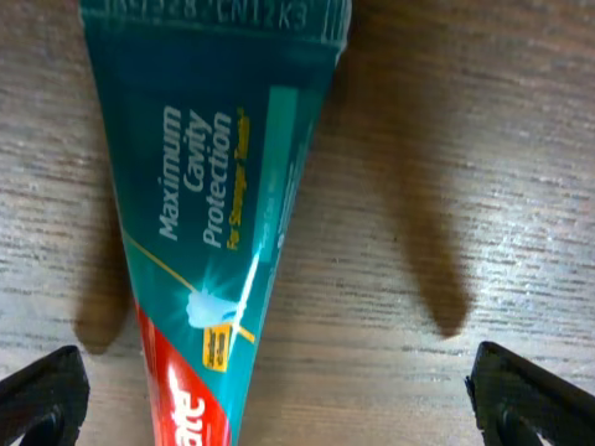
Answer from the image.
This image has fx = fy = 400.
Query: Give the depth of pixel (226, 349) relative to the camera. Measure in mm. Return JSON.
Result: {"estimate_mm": 72}
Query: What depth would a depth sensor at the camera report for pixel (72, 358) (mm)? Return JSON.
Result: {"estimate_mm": 88}
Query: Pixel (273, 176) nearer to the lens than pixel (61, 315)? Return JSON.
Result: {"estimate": true}
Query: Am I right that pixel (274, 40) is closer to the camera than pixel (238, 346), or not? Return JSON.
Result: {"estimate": true}
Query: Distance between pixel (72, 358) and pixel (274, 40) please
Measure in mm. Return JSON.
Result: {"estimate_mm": 81}
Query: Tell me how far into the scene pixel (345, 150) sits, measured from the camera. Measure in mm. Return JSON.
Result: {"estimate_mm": 70}
